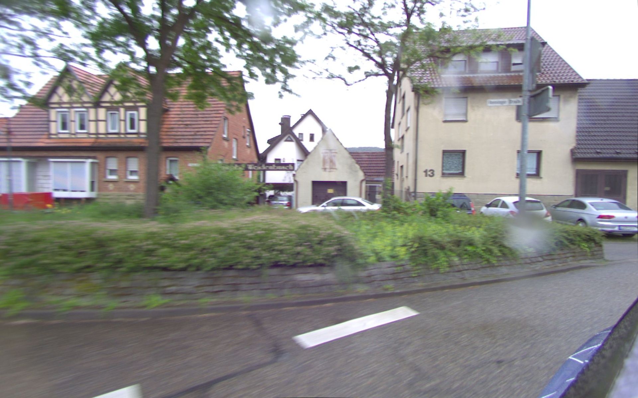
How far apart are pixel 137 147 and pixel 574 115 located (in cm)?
2430

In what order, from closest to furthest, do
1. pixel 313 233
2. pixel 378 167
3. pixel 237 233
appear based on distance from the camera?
pixel 237 233, pixel 313 233, pixel 378 167

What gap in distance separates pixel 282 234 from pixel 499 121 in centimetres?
1685

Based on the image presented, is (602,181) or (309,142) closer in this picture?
(602,181)

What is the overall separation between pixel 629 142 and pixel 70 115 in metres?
32.0

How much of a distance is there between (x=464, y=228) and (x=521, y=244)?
112 centimetres

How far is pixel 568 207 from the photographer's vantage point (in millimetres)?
14479

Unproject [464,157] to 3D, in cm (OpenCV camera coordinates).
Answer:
(815, -198, 1792)

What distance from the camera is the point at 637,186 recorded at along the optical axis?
16571 millimetres

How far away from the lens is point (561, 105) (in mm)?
16960

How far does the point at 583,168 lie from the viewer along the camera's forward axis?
55.4ft

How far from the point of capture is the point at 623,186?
16.6m

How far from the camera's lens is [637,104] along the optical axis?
1865 cm

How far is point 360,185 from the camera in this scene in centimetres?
1854

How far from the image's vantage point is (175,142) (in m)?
19.9

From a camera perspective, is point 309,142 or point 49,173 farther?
point 309,142

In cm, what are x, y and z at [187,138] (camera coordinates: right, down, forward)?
(-774, -331, 2006)

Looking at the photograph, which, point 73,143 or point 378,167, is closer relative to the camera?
point 73,143

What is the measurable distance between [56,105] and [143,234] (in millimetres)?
23302

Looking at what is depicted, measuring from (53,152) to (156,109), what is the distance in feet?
66.0

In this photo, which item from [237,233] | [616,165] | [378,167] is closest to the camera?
[237,233]

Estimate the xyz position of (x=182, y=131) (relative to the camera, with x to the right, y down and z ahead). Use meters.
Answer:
(-8.21, -3.79, 20.52)

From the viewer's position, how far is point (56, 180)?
20.5 metres
